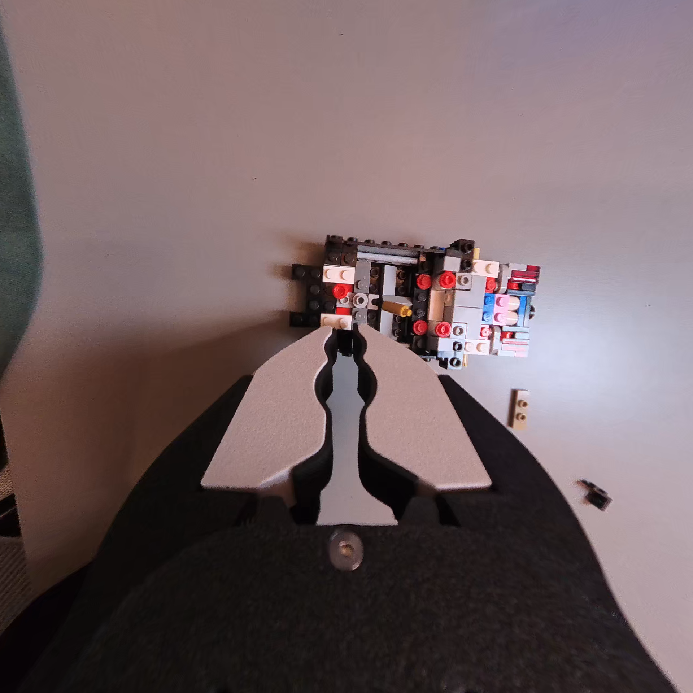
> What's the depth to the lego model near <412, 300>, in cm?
15.1 cm.
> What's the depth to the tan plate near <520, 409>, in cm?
17.6 cm.
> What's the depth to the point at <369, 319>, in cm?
15.4 cm.
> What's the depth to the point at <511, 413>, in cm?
17.9 cm.
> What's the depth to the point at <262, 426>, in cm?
7.7 cm.
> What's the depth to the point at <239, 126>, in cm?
15.0 cm.
